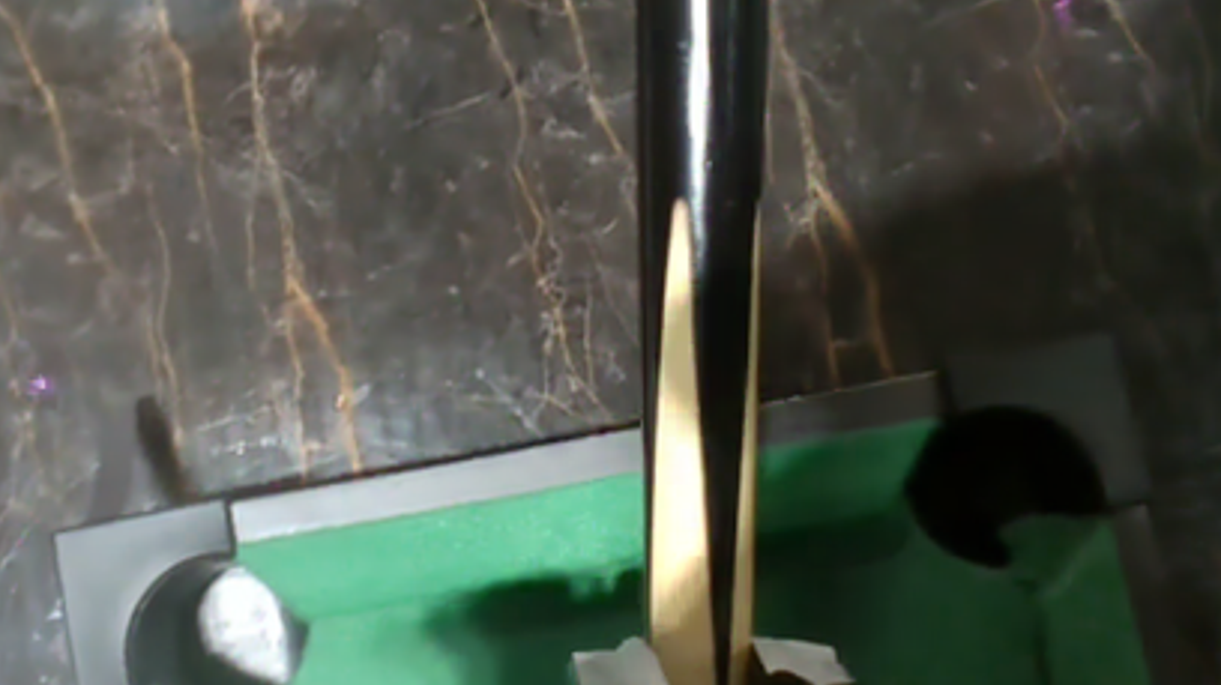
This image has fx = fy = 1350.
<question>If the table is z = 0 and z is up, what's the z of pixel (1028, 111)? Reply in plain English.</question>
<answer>Pixel (1028, 111) is 0 mm above the table.</answer>
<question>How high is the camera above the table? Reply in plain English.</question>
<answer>The camera is 367 mm above the table.</answer>
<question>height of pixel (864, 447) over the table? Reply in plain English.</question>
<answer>Pixel (864, 447) is 73 mm above the table.</answer>
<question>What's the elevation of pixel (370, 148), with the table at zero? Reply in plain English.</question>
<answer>Measured up from the table, pixel (370, 148) is at 0 mm.</answer>
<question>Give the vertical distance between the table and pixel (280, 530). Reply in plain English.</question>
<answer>Measured up from the table, pixel (280, 530) is at 74 mm.</answer>
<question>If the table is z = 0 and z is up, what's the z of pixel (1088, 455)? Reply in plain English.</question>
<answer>Measured up from the table, pixel (1088, 455) is at 73 mm.</answer>
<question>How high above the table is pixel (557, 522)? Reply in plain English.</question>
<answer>Pixel (557, 522) is 73 mm above the table.</answer>
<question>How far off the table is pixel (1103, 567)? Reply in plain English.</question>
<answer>Pixel (1103, 567) is 71 mm above the table.</answer>
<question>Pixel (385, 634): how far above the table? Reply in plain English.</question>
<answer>Pixel (385, 634) is 57 mm above the table.</answer>
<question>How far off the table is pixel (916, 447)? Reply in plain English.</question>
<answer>Measured up from the table, pixel (916, 447) is at 71 mm.</answer>
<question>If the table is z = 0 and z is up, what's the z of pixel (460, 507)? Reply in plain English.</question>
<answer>Measured up from the table, pixel (460, 507) is at 75 mm.</answer>
